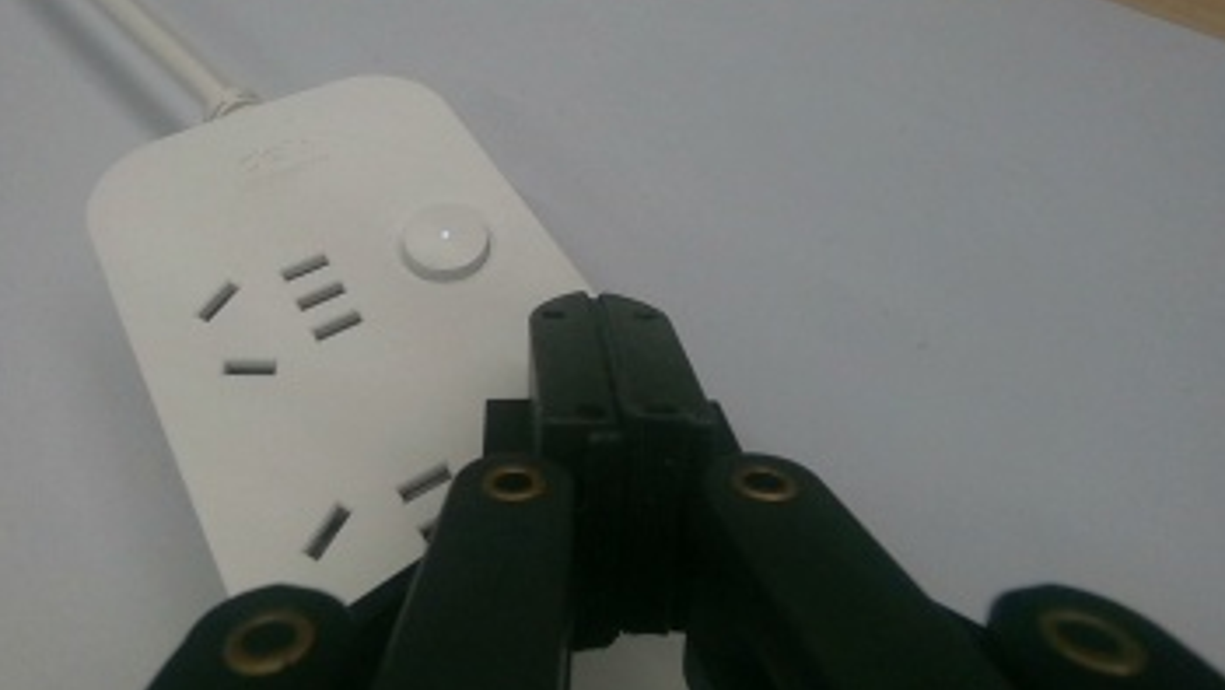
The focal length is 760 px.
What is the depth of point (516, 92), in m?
0.195
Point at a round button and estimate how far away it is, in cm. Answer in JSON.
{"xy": [446, 239], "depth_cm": 12.5}
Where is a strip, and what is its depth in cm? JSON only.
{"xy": [278, 327], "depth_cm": 11.6}
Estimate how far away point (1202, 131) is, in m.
0.204
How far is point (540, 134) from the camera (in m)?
0.187
